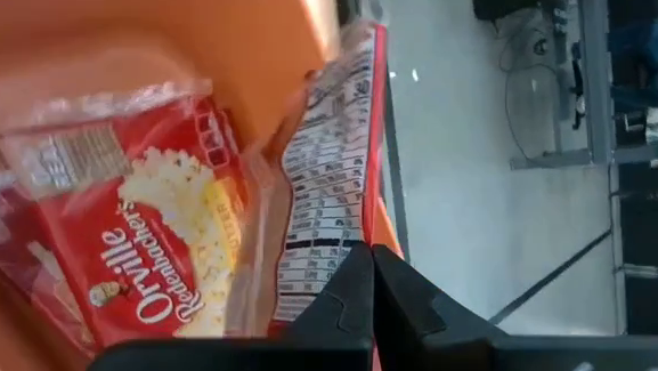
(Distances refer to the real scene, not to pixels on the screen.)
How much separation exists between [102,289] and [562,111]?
2974 mm

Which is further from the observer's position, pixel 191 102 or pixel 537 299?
pixel 537 299

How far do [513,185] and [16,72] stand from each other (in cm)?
266.7

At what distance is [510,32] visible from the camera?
94.82 inches

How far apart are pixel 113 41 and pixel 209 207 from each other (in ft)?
0.401

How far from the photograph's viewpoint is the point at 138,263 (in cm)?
18.6

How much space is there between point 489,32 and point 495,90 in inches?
14.17

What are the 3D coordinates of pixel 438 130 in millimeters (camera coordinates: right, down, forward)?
(588, -292, 1967)

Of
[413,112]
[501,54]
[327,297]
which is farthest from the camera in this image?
[501,54]

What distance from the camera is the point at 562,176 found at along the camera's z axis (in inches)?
116.97

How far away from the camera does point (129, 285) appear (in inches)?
7.24

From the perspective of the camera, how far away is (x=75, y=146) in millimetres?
174

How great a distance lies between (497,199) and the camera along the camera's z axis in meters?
2.339

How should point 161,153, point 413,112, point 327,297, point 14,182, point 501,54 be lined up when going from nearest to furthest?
point 327,297, point 14,182, point 161,153, point 413,112, point 501,54

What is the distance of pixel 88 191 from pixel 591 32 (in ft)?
8.515

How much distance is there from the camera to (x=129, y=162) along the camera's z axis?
0.187 m

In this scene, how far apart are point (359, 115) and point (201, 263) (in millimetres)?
136

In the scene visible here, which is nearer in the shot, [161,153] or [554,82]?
[161,153]

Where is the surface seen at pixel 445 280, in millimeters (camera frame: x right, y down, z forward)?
(640, 521, 1993)

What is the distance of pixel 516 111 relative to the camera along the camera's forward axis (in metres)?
2.430

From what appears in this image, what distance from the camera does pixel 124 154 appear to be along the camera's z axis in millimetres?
186

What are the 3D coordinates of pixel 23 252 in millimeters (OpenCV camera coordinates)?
(-135, 30, 164)

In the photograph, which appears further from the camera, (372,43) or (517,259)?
(517,259)
